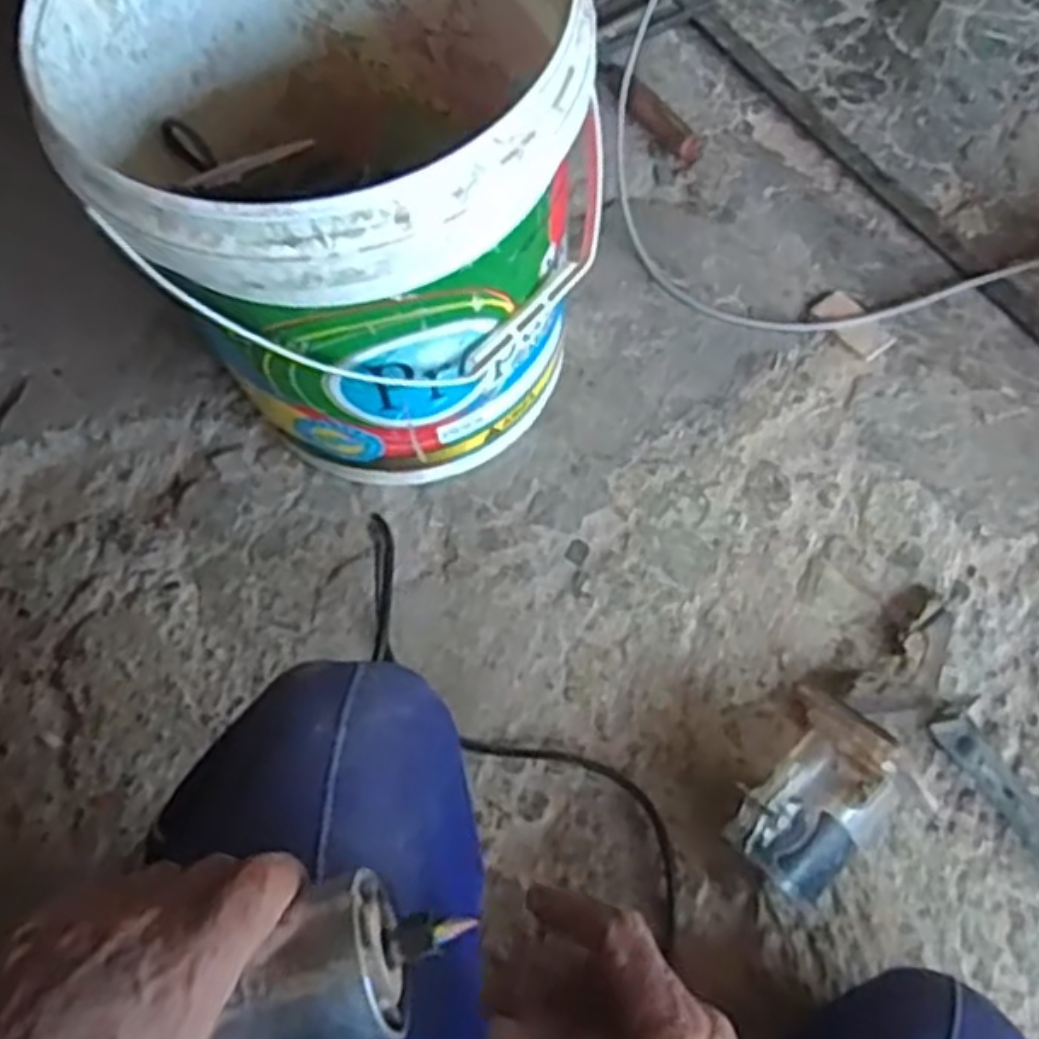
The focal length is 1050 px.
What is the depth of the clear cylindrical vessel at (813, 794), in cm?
69.0
